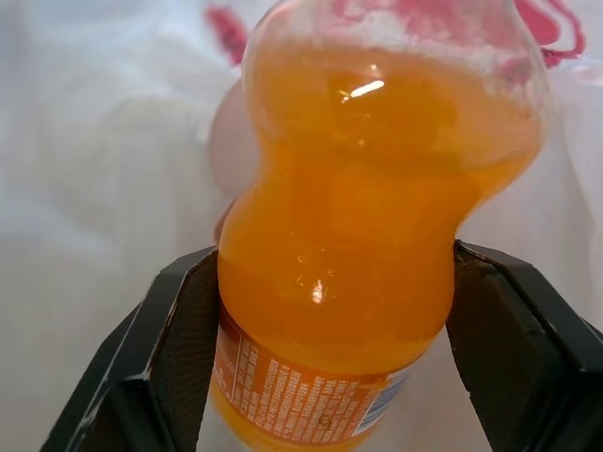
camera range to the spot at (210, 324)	3.1 inches
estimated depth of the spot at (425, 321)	3.0 inches
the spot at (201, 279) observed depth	3.0 inches
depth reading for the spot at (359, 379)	2.9 inches
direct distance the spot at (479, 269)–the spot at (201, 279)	2.2 inches
